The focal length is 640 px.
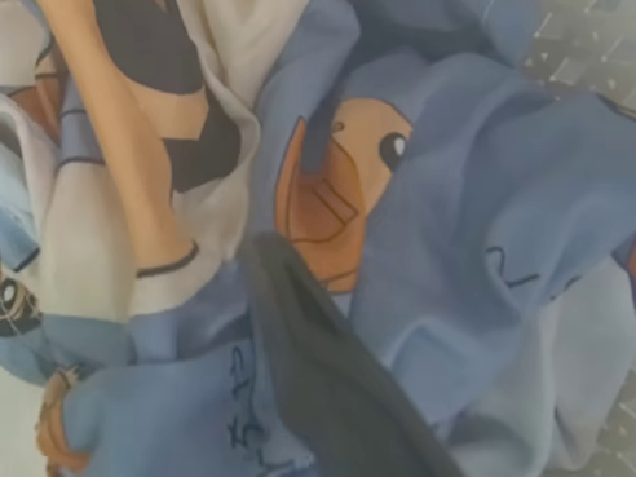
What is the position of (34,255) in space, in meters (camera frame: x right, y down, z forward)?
(-0.051, 0.004, 0.109)

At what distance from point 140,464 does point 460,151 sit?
0.255 ft

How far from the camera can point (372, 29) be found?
0.143 meters

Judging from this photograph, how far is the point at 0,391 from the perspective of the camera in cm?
18.4

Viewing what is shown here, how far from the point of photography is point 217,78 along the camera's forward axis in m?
0.122

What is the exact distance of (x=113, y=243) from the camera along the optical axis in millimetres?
106

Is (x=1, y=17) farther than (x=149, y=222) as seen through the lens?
Yes

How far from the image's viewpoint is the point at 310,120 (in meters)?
0.123

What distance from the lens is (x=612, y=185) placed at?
125mm

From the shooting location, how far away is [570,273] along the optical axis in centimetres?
12.7

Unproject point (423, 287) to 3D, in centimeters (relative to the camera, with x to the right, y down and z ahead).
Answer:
(1.6, 0.8, 11.7)

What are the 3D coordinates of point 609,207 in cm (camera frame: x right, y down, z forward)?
(4.8, -0.6, 12.5)

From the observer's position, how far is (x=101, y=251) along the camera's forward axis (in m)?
0.106

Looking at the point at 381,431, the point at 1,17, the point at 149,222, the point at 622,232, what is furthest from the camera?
the point at 1,17

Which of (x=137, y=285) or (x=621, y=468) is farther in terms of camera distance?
(x=621, y=468)

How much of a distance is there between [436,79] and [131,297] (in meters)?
0.070

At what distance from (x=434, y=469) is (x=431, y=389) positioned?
49 millimetres

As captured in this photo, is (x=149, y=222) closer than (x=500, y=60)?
Yes

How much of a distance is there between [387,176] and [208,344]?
0.043 metres

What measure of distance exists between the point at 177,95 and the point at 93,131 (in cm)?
1.8

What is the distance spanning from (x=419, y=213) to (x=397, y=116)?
1.8 centimetres

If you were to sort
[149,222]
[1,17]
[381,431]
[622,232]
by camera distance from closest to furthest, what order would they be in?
[381,431]
[149,222]
[622,232]
[1,17]

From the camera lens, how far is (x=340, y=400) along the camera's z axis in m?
0.077
